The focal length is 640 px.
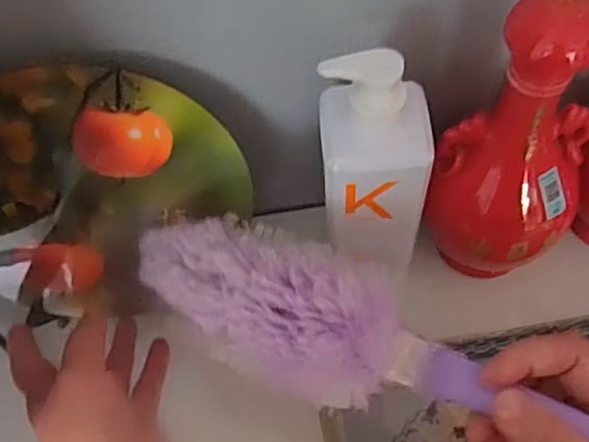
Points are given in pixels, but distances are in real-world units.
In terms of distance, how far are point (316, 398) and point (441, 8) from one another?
22.6 cm

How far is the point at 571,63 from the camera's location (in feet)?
1.002

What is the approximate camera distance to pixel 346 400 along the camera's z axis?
1.075 ft

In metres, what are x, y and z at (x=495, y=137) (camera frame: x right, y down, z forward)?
(0.117, -0.048, 0.369)

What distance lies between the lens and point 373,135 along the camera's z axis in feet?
1.109

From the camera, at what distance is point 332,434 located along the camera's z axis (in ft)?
1.409

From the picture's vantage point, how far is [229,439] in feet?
1.546

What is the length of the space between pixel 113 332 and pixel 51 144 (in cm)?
15.2

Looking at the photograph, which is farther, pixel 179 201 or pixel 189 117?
pixel 179 201

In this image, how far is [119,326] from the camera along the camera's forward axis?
45.7 cm

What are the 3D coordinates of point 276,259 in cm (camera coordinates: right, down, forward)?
(-0.9, 2.1, 33.8)

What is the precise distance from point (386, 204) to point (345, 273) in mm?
61

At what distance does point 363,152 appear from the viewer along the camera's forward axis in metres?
0.338

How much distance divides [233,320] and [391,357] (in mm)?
86

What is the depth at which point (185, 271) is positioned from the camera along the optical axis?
35.9 centimetres

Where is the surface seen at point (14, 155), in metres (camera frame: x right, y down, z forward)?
(-0.157, -0.036, 0.359)

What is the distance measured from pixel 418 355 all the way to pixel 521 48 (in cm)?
16.1

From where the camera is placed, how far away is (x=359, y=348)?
324 millimetres

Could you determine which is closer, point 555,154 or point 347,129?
point 347,129

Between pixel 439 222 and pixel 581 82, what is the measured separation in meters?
0.134
